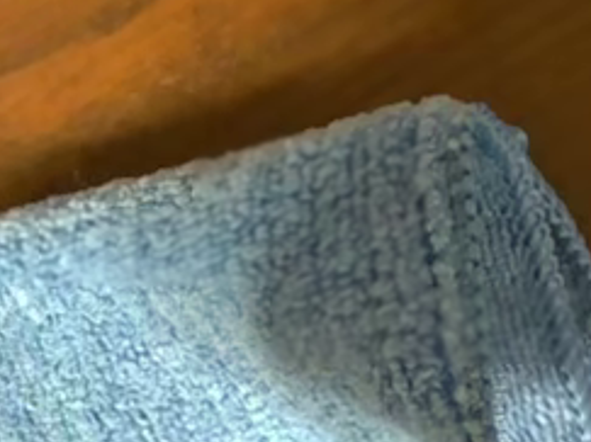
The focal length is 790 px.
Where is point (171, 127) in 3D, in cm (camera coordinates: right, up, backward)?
(-2.3, 1.8, -16.0)

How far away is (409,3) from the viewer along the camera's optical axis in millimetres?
141

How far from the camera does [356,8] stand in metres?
0.14

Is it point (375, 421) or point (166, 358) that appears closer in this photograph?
point (375, 421)

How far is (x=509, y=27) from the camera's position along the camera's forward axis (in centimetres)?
13.4

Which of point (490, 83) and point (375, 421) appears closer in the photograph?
point (375, 421)

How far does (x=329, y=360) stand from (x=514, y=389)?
1.43 inches

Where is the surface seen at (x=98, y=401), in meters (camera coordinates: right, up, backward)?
(-0.034, -0.032, -0.144)

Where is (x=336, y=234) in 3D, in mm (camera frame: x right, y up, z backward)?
(6, -2, -110)

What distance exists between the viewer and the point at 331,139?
11.2 cm

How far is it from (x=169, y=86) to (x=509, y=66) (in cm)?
6.6

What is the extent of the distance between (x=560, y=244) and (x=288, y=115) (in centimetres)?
5.6

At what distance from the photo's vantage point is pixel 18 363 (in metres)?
0.15

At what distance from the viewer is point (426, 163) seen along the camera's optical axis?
0.10 m

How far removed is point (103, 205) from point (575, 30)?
0.08 metres

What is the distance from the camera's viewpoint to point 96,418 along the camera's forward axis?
0.477 ft

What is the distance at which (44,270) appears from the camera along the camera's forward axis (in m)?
0.14

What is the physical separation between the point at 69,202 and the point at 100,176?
31 millimetres

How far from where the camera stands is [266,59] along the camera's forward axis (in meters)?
0.15

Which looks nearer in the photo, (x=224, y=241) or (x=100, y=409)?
(x=224, y=241)

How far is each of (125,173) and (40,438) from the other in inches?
2.07
